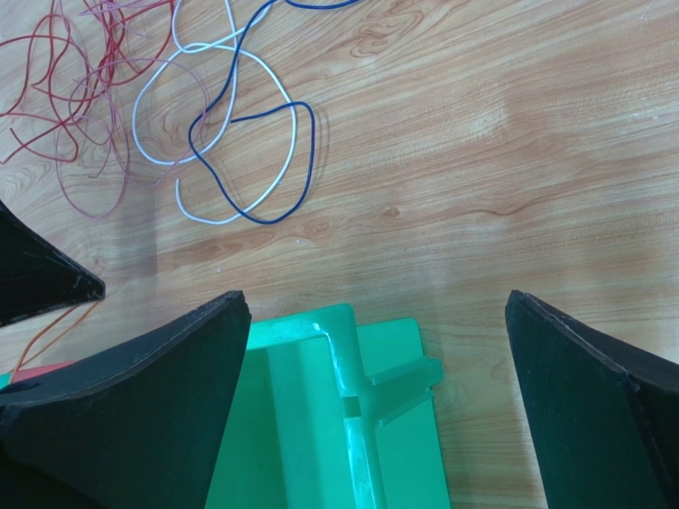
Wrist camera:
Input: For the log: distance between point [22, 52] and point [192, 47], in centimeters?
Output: I get 27.0 centimeters.
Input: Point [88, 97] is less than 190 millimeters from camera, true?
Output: no
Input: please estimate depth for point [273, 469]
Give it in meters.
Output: Close to 0.263 meters.
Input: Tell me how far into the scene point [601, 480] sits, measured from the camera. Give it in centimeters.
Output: About 8.1 centimeters from the camera.
